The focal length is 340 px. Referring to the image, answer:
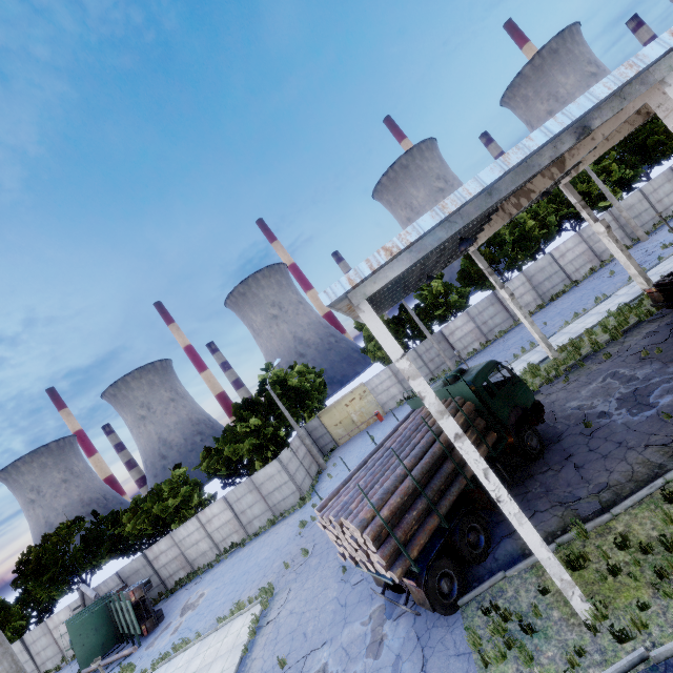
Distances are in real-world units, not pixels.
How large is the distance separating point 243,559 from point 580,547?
2123cm

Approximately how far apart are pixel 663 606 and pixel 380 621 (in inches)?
279

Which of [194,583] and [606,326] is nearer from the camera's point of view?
[606,326]

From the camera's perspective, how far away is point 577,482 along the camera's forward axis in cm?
990

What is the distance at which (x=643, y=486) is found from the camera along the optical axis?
8453 mm

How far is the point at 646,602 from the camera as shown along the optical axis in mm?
6309

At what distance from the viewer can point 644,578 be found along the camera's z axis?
6664mm

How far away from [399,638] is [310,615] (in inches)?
189

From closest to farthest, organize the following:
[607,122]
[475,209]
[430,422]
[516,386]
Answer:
1. [475,209]
2. [607,122]
3. [430,422]
4. [516,386]

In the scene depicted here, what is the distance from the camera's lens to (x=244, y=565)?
2148cm

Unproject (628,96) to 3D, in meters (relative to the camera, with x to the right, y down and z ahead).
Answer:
(5.30, -4.37, 6.11)

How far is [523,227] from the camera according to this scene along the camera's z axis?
1315 inches

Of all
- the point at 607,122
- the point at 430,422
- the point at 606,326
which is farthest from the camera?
the point at 606,326

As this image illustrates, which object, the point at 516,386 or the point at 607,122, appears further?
the point at 516,386

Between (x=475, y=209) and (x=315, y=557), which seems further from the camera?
(x=315, y=557)

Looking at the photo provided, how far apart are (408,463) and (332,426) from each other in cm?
2510

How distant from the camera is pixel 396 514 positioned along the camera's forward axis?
8.84 m

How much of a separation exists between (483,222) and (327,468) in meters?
23.4

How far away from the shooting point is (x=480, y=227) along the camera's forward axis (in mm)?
14820

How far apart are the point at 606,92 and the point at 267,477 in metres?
27.1

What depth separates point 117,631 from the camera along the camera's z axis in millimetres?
23312

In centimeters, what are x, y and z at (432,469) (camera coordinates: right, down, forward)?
(281, 388, 982)

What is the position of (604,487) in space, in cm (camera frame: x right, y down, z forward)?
(722, 407, 908)
